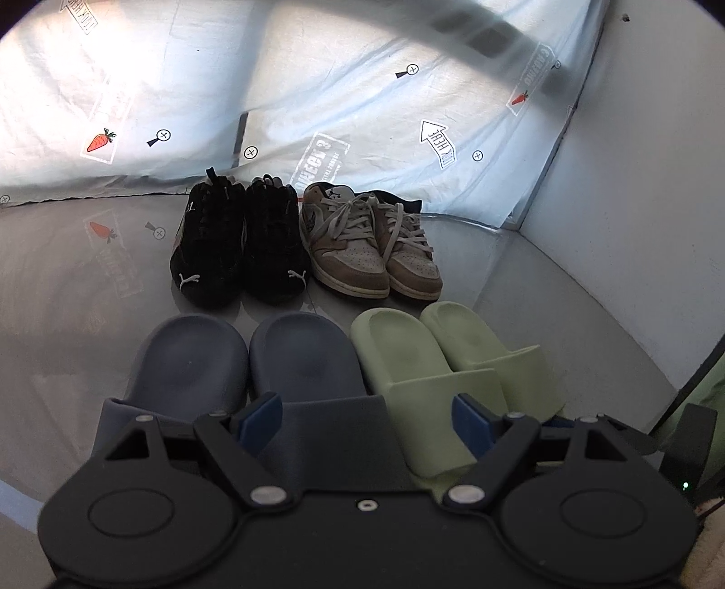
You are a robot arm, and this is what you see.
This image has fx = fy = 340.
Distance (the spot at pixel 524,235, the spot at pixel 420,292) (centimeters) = 75.0
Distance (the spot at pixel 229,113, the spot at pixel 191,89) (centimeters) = 9.3
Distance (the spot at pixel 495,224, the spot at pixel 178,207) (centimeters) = 82.6
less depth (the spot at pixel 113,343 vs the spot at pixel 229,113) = spot at pixel 113,343
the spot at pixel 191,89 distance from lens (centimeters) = 44.3
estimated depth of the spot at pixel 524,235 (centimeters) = 100.2
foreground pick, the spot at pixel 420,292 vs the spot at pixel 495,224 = spot at pixel 420,292
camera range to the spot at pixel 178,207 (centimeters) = 49.7
